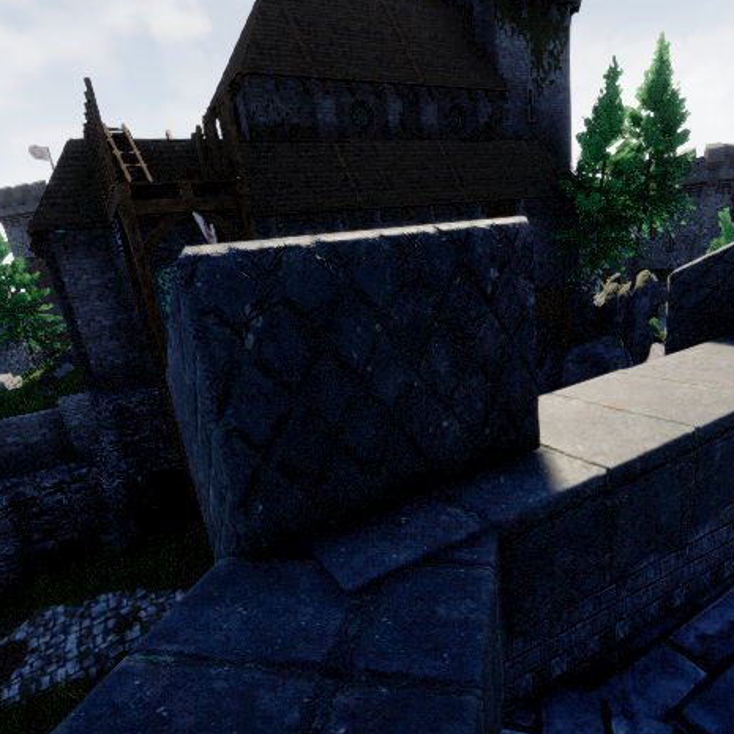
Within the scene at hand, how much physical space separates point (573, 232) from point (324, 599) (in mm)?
29696

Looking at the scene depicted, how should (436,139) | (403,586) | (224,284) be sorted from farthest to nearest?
(436,139) → (224,284) → (403,586)

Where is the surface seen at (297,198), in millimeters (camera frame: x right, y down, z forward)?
(-2837, -7063, 22866)

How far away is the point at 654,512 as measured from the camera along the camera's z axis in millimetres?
2096

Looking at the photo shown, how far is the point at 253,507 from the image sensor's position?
164 centimetres

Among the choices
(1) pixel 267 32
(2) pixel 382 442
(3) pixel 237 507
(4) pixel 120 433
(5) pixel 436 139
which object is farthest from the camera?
(5) pixel 436 139

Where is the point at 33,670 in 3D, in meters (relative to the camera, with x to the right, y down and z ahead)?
(-8.47, 7.81, 13.01)

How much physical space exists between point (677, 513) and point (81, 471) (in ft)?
68.5

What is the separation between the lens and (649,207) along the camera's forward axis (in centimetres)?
3042

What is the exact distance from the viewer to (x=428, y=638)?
3.95ft

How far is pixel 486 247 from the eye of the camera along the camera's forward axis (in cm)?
193

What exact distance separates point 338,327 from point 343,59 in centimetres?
2874

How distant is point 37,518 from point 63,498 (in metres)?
1.04

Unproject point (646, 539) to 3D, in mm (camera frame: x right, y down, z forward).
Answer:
(1261, 777, 2099)

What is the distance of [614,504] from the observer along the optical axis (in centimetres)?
195

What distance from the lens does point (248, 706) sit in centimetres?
110

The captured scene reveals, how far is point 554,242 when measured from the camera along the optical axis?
98.9 ft

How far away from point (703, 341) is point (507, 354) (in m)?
3.01

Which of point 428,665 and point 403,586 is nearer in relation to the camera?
point 428,665

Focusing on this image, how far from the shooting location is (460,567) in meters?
1.47

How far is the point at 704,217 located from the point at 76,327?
2087 inches

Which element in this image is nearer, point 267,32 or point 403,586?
point 403,586

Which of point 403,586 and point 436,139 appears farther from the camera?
point 436,139
